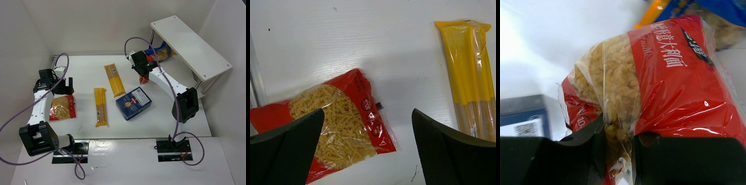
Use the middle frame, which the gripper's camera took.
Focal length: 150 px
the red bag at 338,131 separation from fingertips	0.127m.
